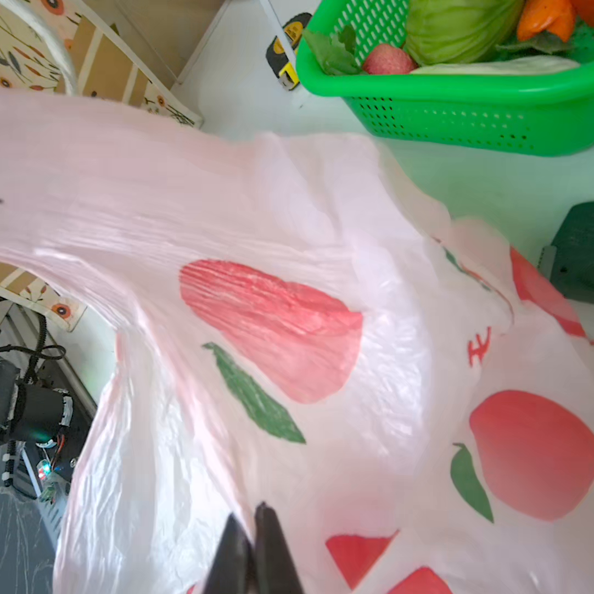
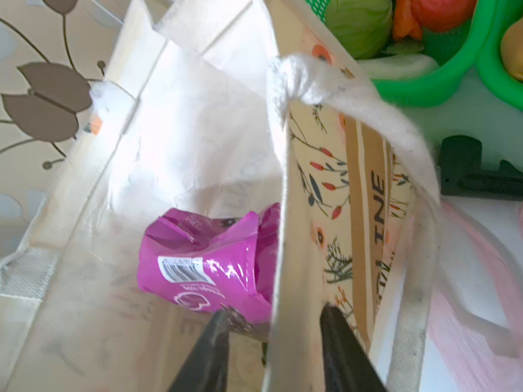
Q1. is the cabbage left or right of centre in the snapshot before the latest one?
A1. right

